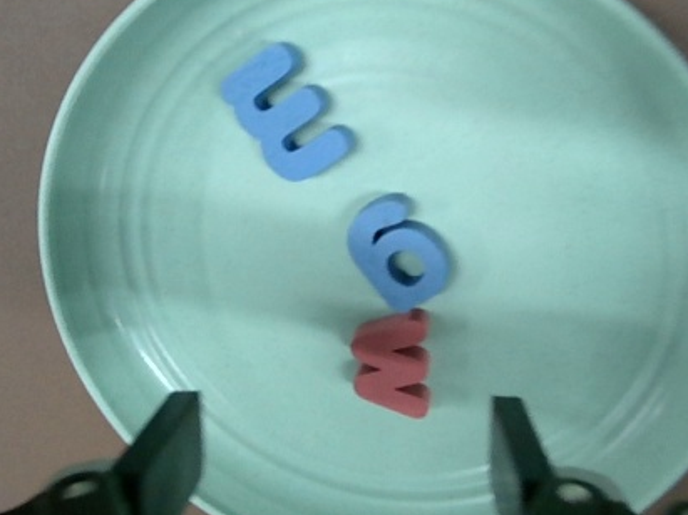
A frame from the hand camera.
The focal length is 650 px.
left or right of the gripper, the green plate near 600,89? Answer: Easy: right.
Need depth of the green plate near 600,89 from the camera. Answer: About 170 millimetres from the camera.
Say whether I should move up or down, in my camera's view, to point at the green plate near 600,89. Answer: Up from the camera's view.
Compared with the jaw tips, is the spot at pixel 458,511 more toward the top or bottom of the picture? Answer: The spot at pixel 458,511 is nearer the bottom of the picture than the jaw tips.
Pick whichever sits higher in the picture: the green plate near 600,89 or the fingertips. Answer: In the picture, the green plate near 600,89 appears higher than the fingertips.
